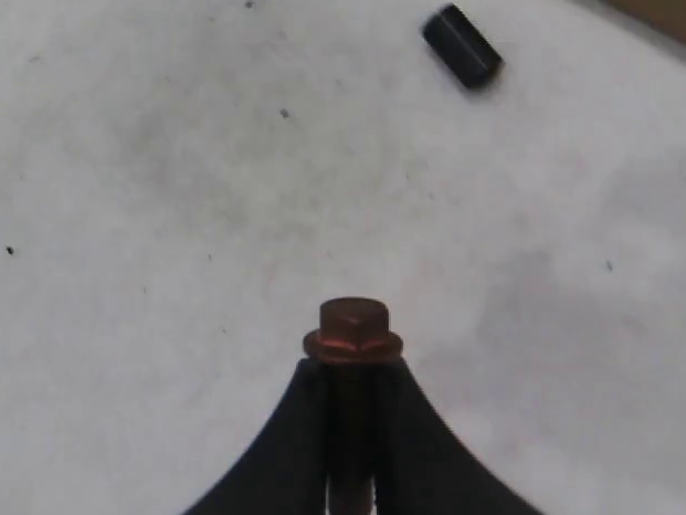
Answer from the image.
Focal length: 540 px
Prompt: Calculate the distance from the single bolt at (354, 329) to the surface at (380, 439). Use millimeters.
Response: 19 millimeters.

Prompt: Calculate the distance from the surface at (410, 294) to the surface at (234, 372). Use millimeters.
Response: 80 millimeters.

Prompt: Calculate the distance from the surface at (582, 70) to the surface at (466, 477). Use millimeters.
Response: 197 millimeters.

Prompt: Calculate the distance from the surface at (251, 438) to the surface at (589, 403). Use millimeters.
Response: 136 millimeters.

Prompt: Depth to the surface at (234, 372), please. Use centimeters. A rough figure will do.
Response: 23 centimeters.

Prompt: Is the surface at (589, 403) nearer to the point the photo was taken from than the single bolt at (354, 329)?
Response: No.

